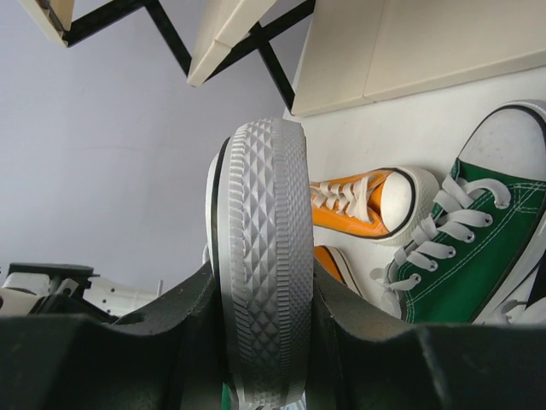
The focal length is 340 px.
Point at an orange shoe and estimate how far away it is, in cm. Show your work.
Location: (378, 205)
Opposite edges: (373, 170), (378, 242)
Span in the image = √((378 − 373)² + (242 − 170)²) = 72 px
True span ≈ 8.0 cm
Distance = focal length × true span ÷ span in the image = 340 × 8.0 ÷ 72 = 37.8 cm
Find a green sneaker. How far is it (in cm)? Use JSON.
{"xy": [480, 243], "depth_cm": 25.1}
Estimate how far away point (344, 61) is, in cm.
51.0
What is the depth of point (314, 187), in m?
0.427
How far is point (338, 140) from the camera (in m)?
0.537
